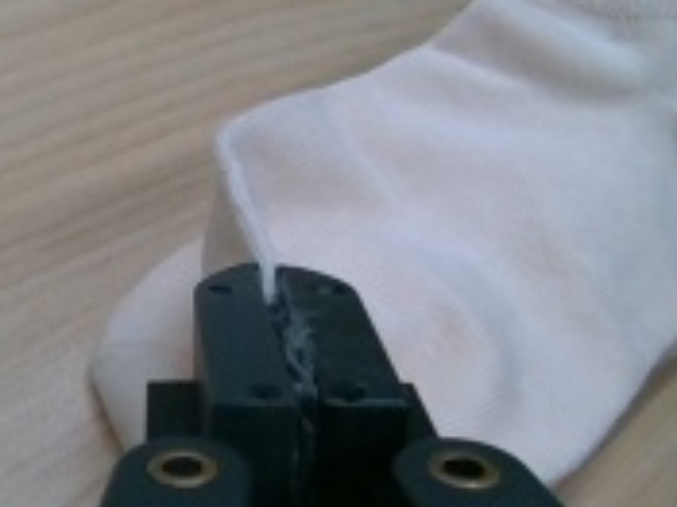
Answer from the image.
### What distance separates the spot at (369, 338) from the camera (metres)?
0.096

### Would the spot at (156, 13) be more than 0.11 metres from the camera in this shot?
Yep.

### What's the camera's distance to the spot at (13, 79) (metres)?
0.189

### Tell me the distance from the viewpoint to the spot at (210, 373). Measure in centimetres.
8.5

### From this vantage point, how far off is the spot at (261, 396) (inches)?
3.3

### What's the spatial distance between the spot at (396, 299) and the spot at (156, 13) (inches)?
4.7

